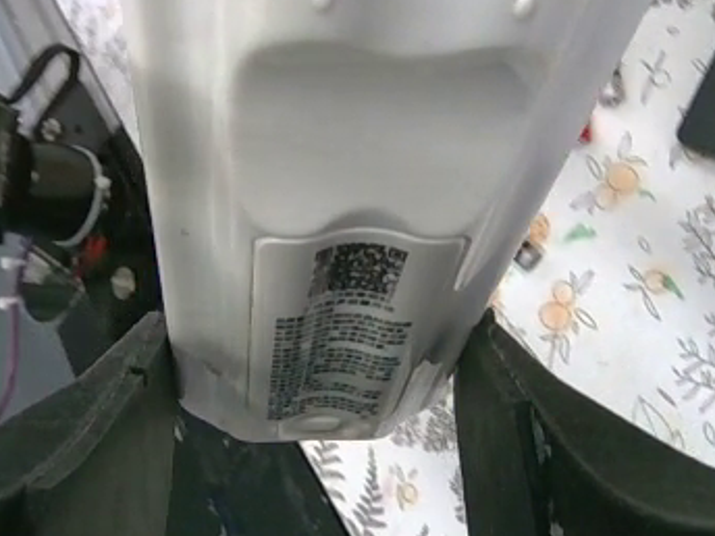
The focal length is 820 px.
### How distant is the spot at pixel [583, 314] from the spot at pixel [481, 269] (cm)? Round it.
I'd say 24 centimeters.

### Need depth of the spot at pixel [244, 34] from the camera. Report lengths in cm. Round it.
Its depth is about 7 centimeters.

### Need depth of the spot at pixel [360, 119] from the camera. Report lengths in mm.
Roughly 76 millimeters.

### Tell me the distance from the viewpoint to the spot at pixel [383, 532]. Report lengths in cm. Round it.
It's about 37 centimeters away.

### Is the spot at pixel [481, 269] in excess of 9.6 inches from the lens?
no

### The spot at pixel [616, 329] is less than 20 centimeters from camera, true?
no

